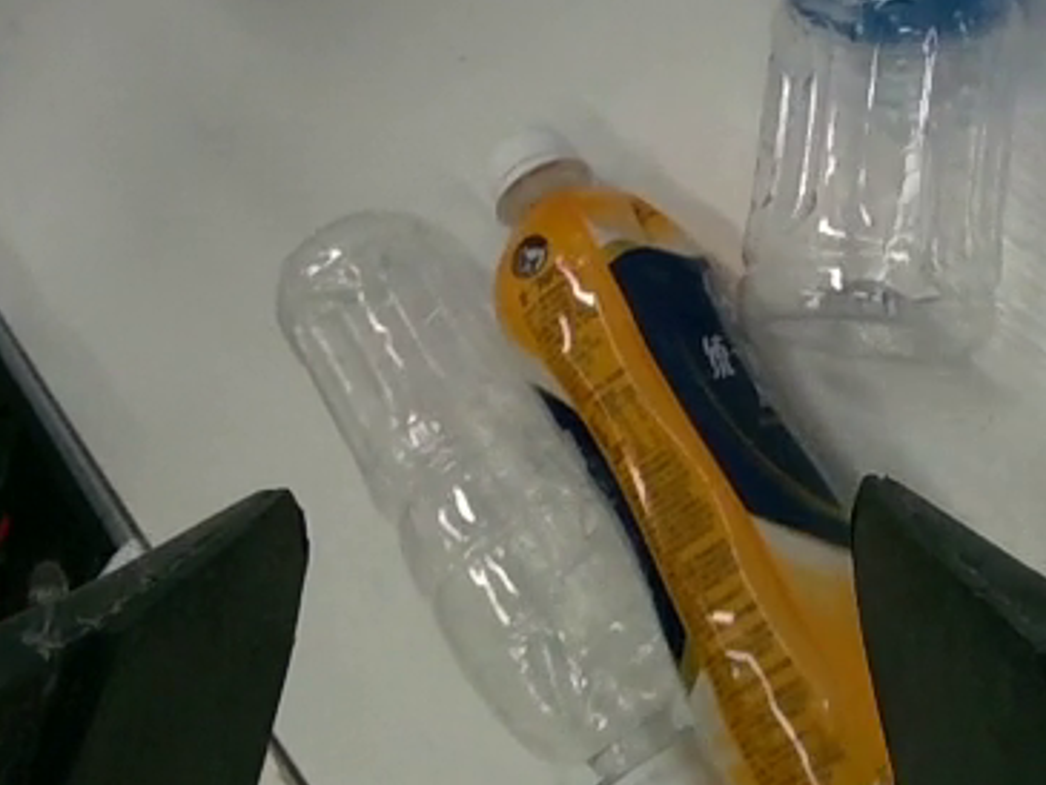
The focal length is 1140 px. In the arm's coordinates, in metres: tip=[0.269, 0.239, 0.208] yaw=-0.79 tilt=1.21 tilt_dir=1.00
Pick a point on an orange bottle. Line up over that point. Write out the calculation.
Orange bottle: at (697, 525)
Spot straight below the gripper: (950, 589)
Error right in the image ≈ -0.044 m
Error up in the image ≈ 0.014 m
Image right, in the arm's axes = (cos(yaw), sin(yaw)) = (cos(-0.79), sin(-0.79)) = (0.704, -0.710)
Image up, in the arm's axes = (-sin(yaw), cos(yaw)) = (0.710, 0.704)
Move = error right × image right + error up × image up = -0.044 × (0.704, -0.710) + 0.014 × (0.710, 0.704) = (-0.021, 0.041) m
New position = tip + move = (0.269, 0.239) + (-0.021, 0.041) = (0.248, 0.280) m
Length of the move = √((-0.021)² + 0.041²) = 0.046 m
Lined up before moving (within 0.02 m)? 0.046 ≥ 0.02, so no
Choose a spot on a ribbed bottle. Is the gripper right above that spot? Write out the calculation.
Ribbed bottle: at (468, 482)
Spot straight below the gripper: (950, 589)
Error right in the image ≈ -0.121 m
Error up in the image ≈ 0.033 m
Image right, in the arm's axes = (cos(yaw), sin(yaw)) = (cos(-0.79), sin(-0.79)) = (0.704, -0.710)
Image up, in the arm's axes = (-sin(yaw), cos(yaw)) = (0.710, 0.704)
Move = error right × image right + error up × image up = -0.121 × (0.704, -0.710) + 0.033 × (0.710, 0.704) = (-0.062, 0.109) m
New position = tip + move = (0.269, 0.239) + (-0.062, 0.109) = (0.207, 0.348) m
Length of the move = √((-0.062)² + 0.109²) = 0.125 m
Lined up (within 0.02 m)? 0.125 ≥ 0.02, so no
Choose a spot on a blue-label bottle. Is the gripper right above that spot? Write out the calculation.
Blue-label bottle: at (898, 10)
Spot straight below the gripper: (950, 589)
Error right in the image ≈ 0.013 m (as if seen from straight overhead; perspective puts the point's pixel left of the landing spot)
Error up in the image ≈ 0.141 m
Image right, in the arm's axes = (cos(yaw), sin(yaw)) = (cos(-0.79), sin(-0.79)) = (0.704, -0.710)
Image up, in the arm's axes = (-sin(yaw), cos(yaw)) = (0.710, 0.704)
Move = error right × image right + error up × image up = 0.013 × (0.704, -0.710) + 0.141 × (0.710, 0.704) = (0.109, 0.090) m
New position = tip + move = (0.269, 0.239) + (0.109, 0.090) = (0.378, 0.329) m
Length of the move = √(0.109² + 0.090²) = 0.141 m
Lined up (within 0.02 m)? 0.141 ≥ 0.02, so no
